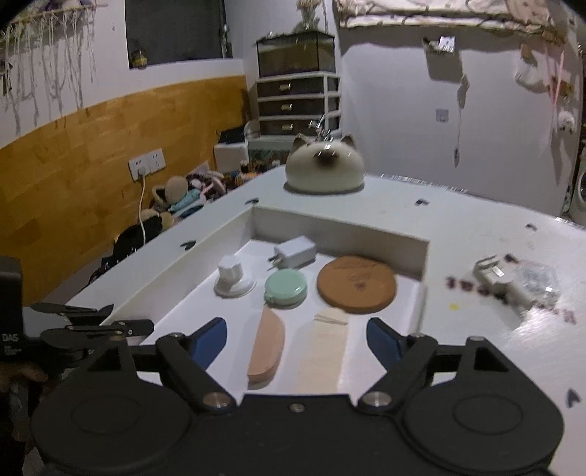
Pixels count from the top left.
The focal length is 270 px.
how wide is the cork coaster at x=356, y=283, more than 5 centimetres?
yes

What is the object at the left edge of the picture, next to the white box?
It is a black camera.

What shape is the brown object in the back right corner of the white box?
Round, like a disc

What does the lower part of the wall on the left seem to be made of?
Wood

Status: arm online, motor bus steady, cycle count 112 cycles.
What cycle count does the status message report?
112 cycles

